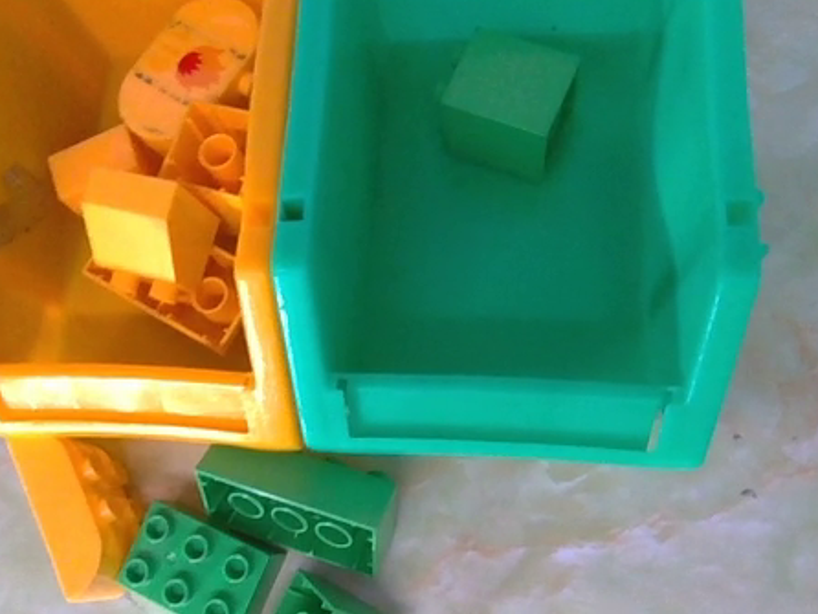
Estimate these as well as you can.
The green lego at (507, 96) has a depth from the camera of 0.239 m.
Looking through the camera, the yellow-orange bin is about 0.246 m away.
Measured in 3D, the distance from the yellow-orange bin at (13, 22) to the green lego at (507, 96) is 0.173 m.
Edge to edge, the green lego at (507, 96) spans 0.040 m.
